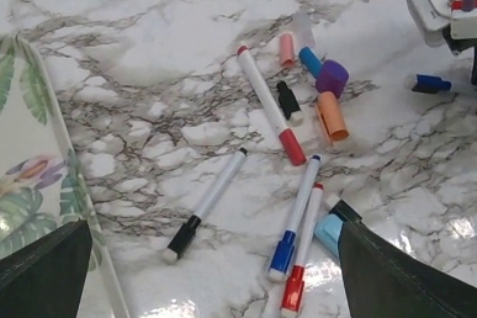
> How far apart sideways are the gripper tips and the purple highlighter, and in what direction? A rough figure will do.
right by 91 mm
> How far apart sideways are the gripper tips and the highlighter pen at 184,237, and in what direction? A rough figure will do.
left by 32 mm
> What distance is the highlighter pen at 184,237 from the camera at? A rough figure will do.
~365 mm
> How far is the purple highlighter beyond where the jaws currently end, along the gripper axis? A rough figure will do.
~243 mm
